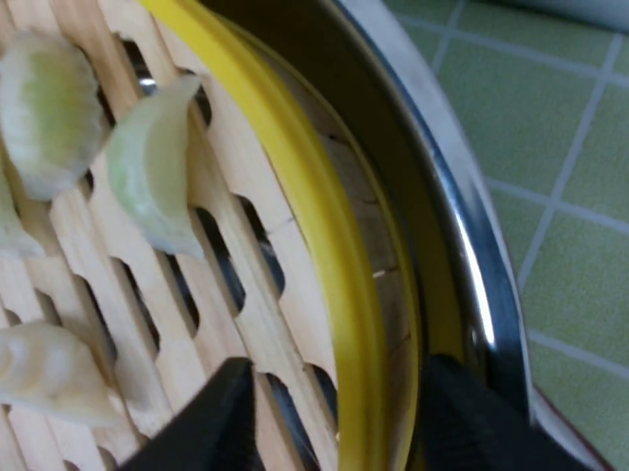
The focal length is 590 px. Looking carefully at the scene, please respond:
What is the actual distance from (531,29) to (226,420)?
149 mm

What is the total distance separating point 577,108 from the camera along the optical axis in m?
0.175

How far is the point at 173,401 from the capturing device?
155 millimetres

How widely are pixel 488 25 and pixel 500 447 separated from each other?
0.461 feet

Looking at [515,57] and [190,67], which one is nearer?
[190,67]

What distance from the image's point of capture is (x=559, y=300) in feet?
0.575

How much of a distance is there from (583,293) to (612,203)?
27mm

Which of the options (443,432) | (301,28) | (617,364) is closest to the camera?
(443,432)

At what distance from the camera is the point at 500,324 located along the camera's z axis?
0.380 ft

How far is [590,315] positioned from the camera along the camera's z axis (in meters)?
0.173

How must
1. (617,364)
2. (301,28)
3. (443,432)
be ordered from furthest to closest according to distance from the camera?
1. (617,364)
2. (301,28)
3. (443,432)

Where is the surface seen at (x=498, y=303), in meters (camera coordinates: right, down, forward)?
(0.036, 0.013, 0.116)

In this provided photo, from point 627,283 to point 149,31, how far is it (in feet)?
0.483

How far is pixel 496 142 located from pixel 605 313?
0.194ft

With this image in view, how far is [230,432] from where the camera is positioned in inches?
3.60

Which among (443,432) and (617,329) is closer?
(443,432)

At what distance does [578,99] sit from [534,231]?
4.0 cm

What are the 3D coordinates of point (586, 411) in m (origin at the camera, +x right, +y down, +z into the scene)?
(0.079, 0.051, 0.173)

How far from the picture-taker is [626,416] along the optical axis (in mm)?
170

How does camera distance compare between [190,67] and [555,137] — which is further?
[555,137]

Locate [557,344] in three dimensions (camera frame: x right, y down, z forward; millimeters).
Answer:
(72, 32, 175)

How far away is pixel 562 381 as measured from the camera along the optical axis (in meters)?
0.175

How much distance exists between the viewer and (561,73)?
17.7 centimetres
